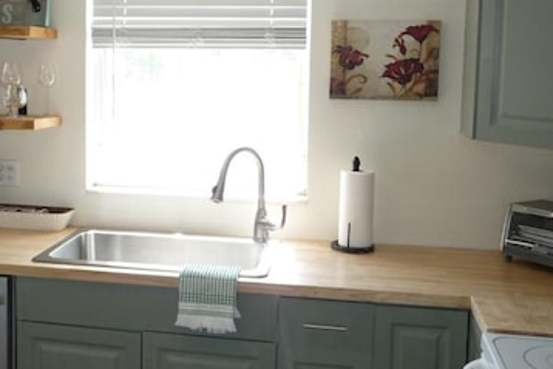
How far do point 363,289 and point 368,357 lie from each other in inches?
8.4

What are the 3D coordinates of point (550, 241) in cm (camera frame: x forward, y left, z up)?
(245, -88, -18)

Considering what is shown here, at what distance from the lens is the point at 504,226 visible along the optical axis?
2645mm

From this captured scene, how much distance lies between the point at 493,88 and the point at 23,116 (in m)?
1.71

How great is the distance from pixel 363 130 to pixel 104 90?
107cm

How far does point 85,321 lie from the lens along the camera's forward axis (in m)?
2.33

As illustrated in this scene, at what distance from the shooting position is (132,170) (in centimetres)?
294

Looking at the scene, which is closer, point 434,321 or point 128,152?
point 434,321

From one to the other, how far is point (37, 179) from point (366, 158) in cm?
135

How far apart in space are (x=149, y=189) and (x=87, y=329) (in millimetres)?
742

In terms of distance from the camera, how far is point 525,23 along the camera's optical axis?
2.23 meters

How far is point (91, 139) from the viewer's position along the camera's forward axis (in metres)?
2.88

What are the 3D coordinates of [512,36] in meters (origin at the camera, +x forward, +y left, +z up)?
(2.27, -0.73, 0.46)

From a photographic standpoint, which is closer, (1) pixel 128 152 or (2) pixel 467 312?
(2) pixel 467 312

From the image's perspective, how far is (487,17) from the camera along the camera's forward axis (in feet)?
7.66

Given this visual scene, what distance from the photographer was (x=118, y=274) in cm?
228

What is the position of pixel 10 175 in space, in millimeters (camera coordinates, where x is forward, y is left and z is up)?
(2892, 1124, 35)

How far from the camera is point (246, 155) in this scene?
2.85m

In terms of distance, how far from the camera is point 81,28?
9.09ft

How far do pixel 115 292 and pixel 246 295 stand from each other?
17.0 inches
